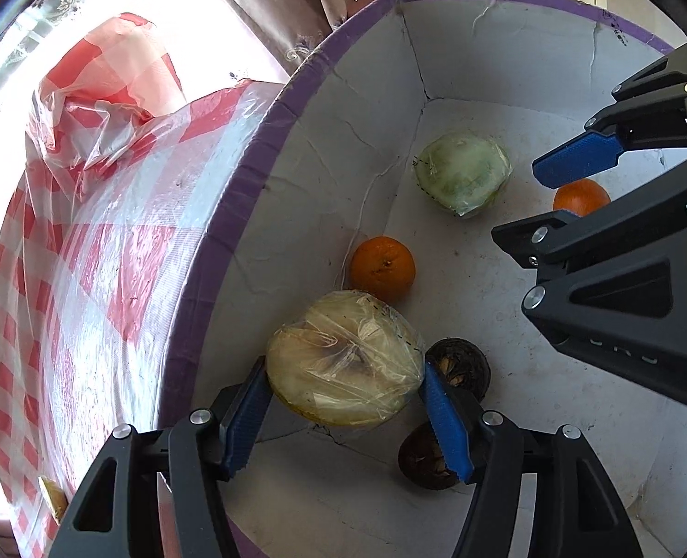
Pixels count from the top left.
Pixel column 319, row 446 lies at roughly 6 inches from the camera.
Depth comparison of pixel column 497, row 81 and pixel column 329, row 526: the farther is pixel column 497, row 81.
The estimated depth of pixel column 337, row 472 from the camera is 5 inches.
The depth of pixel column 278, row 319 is 5 inches.
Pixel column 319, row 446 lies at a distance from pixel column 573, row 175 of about 8 inches.
